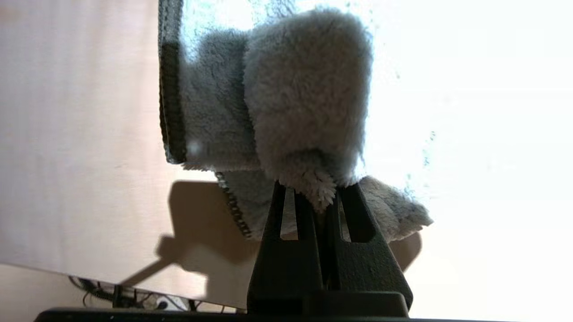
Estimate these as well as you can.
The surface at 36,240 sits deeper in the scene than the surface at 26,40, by 3 centimetres.
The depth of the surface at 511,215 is 16 centimetres.
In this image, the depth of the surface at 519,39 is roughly 14 centimetres.
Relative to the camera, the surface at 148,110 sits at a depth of 15 centimetres.
